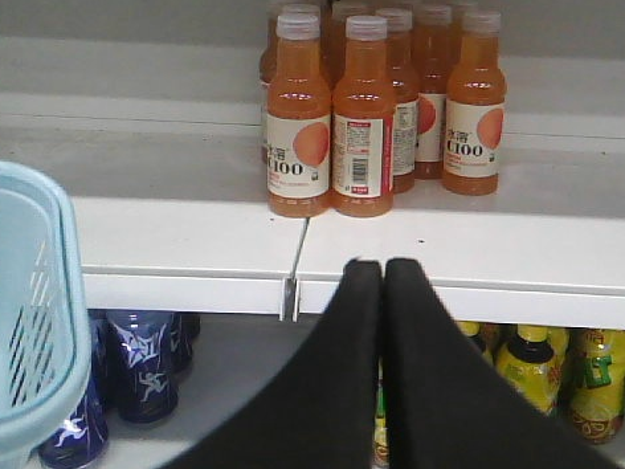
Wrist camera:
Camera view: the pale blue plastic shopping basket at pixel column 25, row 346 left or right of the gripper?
Should be left.

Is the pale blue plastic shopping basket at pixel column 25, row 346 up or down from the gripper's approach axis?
Move down.

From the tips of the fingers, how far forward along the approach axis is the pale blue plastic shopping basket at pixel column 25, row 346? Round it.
It's 0.22 meters.

